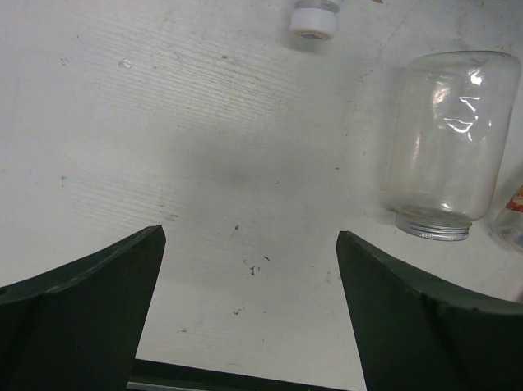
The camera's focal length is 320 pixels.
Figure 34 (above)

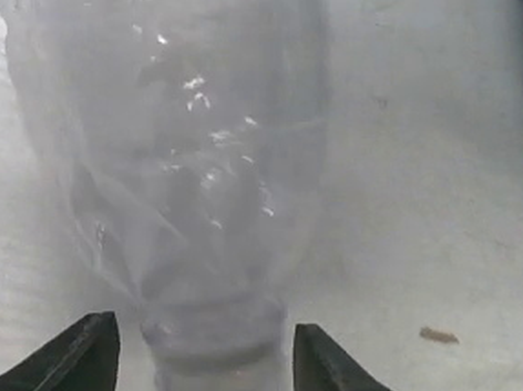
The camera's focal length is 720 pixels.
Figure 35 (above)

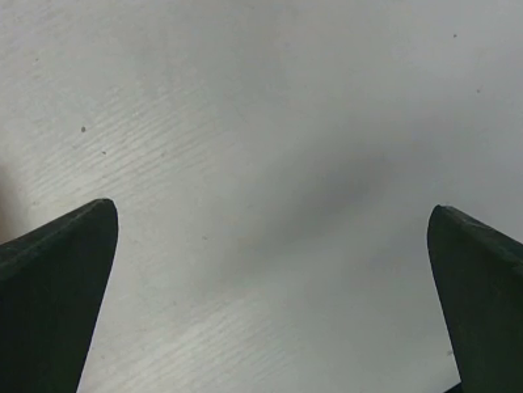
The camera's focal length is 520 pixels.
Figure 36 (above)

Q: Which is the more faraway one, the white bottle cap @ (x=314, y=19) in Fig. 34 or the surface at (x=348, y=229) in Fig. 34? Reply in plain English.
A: Comparing the surface at (x=348, y=229) in Fig. 34 and the white bottle cap @ (x=314, y=19) in Fig. 34, the more distant object is the surface at (x=348, y=229) in Fig. 34.
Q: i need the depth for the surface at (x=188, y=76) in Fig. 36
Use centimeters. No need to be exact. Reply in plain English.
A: Seen from the camera, the surface at (x=188, y=76) in Fig. 36 lies at a depth of 28 cm.
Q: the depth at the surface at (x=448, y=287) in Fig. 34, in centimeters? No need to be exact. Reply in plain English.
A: Along the camera's viewing axis, the surface at (x=448, y=287) in Fig. 34 is 8 cm out.
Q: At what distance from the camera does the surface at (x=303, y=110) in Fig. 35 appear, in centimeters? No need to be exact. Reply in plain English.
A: In camera coordinates, the surface at (x=303, y=110) in Fig. 35 has a depth of 18 cm.
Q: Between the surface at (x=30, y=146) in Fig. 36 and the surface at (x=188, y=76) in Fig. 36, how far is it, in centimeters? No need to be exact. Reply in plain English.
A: The actual distance between the surface at (x=188, y=76) in Fig. 36 and the surface at (x=30, y=146) in Fig. 36 is close to 9 cm.
